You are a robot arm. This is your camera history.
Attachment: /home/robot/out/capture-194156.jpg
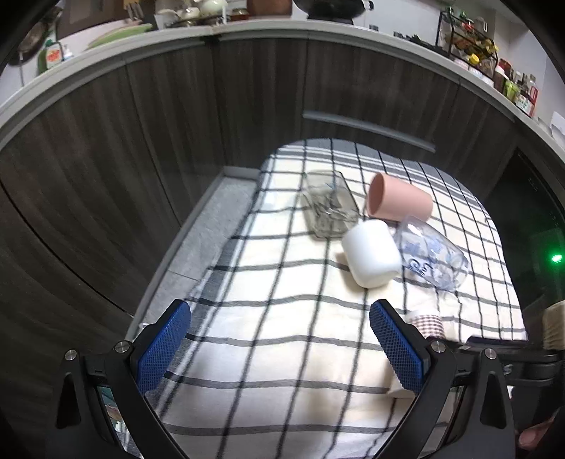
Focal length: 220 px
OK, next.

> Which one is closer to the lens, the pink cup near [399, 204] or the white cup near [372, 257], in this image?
The white cup sits closer.
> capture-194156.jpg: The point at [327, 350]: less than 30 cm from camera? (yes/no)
yes
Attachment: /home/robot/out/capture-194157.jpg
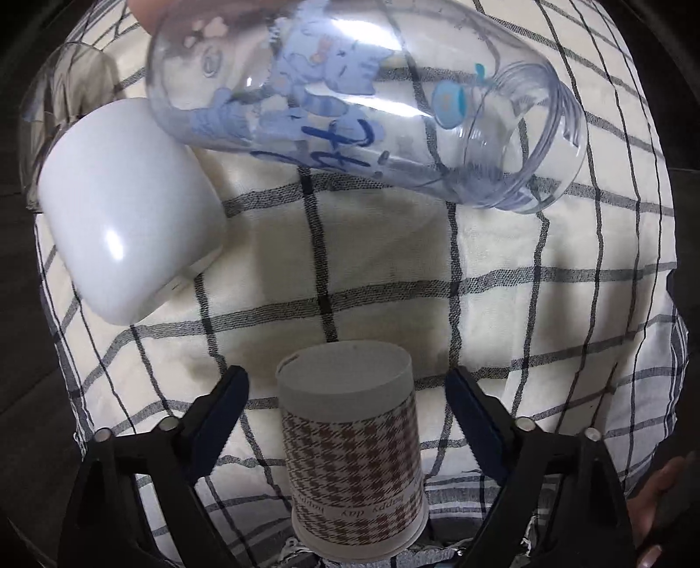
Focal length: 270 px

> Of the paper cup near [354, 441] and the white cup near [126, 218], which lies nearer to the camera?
The white cup is nearer the lens.
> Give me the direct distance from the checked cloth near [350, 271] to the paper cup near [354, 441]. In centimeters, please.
Straight line: 6.8 cm.
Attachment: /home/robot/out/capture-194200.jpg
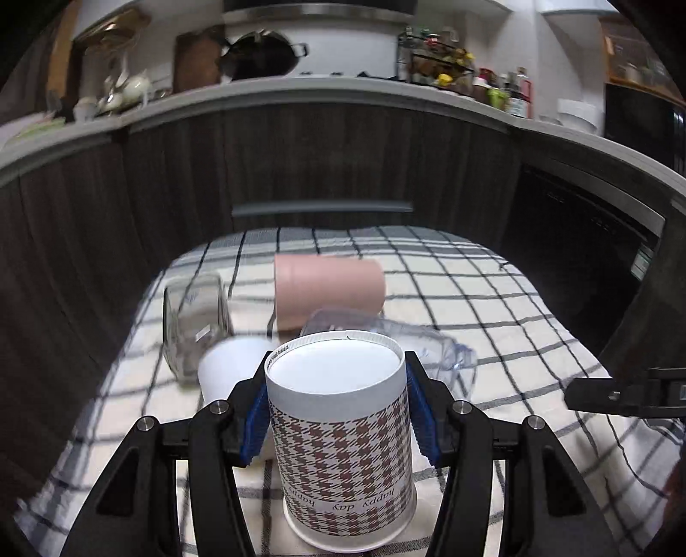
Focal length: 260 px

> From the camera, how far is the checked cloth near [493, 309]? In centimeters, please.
The depth is 30.5 cm.
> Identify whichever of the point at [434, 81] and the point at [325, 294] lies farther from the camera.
The point at [434, 81], by depth.
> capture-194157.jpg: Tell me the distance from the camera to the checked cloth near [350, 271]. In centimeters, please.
It's about 11.3 cm away.
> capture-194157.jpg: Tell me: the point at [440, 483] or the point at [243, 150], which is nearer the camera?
Closer: the point at [243, 150]
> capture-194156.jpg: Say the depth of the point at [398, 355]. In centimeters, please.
I'd estimate 7.2 cm.
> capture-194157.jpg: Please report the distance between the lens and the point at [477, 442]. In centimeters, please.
7.8 cm or so.
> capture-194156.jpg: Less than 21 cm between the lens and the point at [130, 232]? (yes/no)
no
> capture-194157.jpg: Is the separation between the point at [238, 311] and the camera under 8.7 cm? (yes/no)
no
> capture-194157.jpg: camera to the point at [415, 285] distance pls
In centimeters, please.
I'd estimate 11.5 cm.
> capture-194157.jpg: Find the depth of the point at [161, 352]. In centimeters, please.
12.6 cm or so.
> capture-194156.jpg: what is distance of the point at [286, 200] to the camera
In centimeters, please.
Estimated at 35.6 cm.
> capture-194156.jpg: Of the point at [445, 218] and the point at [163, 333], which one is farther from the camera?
The more distant is the point at [445, 218].
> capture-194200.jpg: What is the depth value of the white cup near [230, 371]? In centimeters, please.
Maybe 14.7 cm.
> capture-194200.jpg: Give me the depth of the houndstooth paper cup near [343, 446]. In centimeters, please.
Depth: 7.2 cm.
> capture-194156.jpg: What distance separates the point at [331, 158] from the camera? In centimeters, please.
Close to 44.7 cm.
